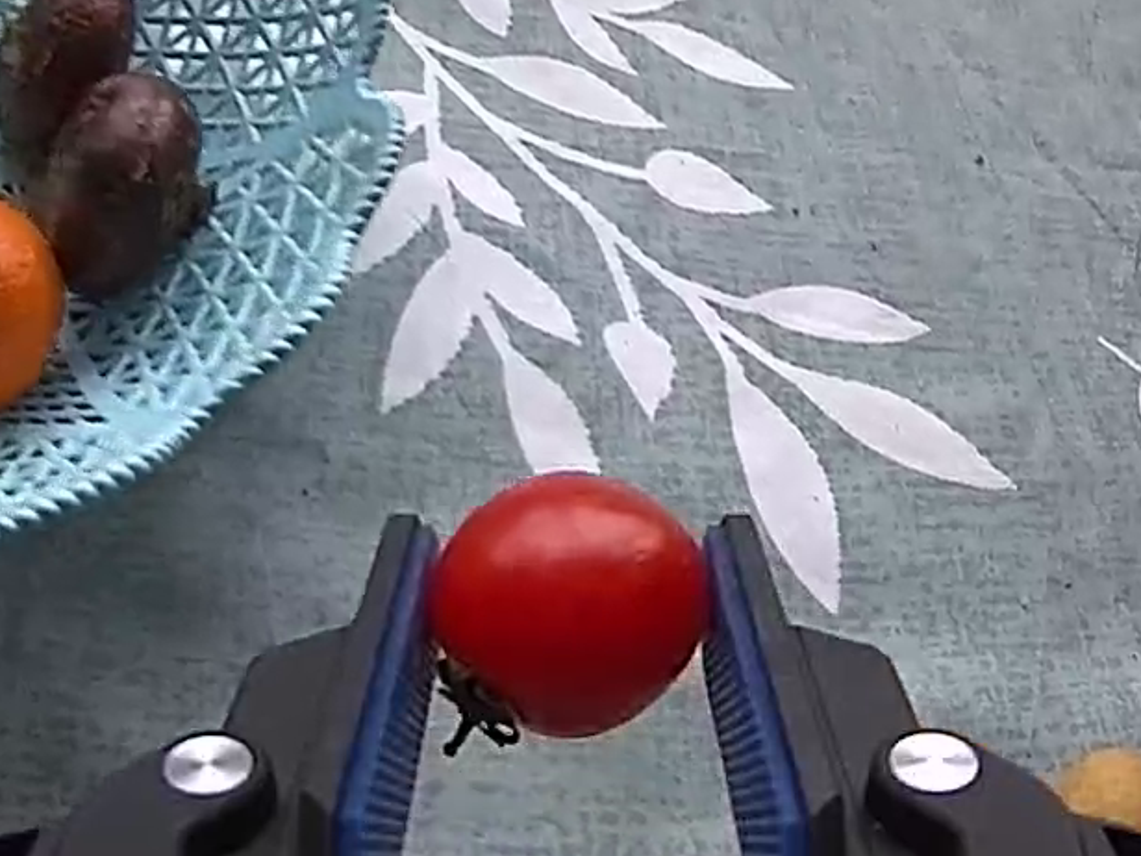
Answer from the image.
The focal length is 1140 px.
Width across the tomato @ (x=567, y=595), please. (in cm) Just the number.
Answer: 2.6
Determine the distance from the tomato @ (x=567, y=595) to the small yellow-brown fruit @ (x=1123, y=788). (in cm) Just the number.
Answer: 11.2
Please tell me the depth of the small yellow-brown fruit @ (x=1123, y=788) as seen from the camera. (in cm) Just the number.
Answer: 15.1
